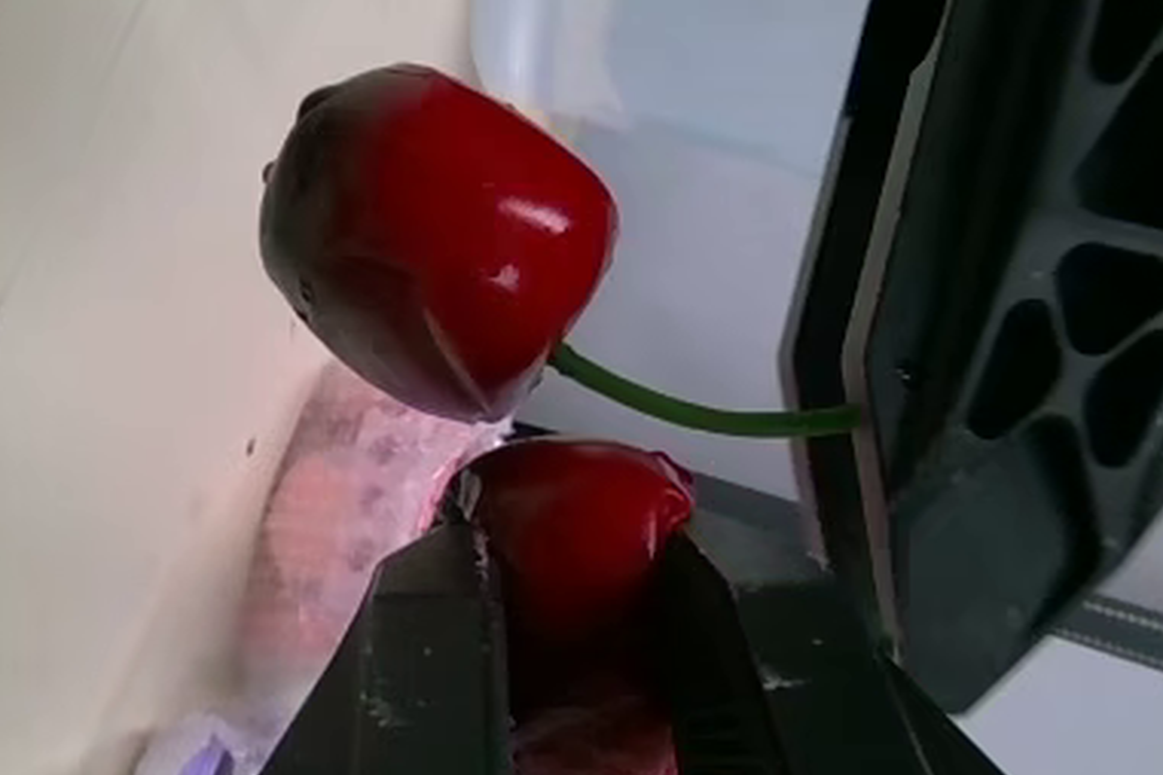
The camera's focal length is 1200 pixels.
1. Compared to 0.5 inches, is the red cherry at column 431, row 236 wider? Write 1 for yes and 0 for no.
1
